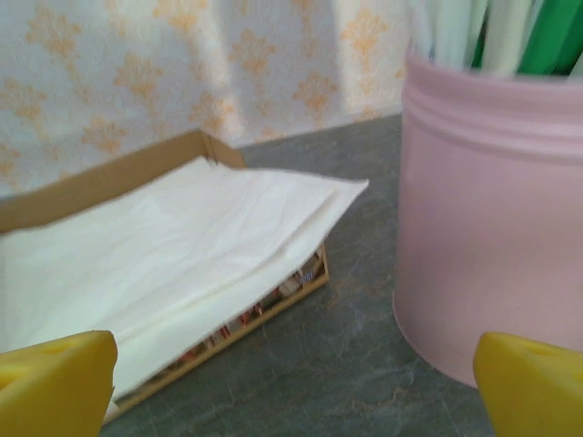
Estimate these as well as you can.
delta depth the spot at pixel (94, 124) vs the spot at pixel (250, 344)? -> The spot at pixel (94, 124) is 23.2cm farther back.
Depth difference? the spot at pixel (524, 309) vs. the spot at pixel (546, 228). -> The gap is 2.7cm.
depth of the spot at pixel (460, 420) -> It's roughly 17.3cm from the lens.
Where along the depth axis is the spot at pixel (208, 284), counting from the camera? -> The camera is 17.4cm from the spot at pixel (208, 284).
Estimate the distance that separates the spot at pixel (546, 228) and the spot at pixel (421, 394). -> Estimated: 11.3cm.
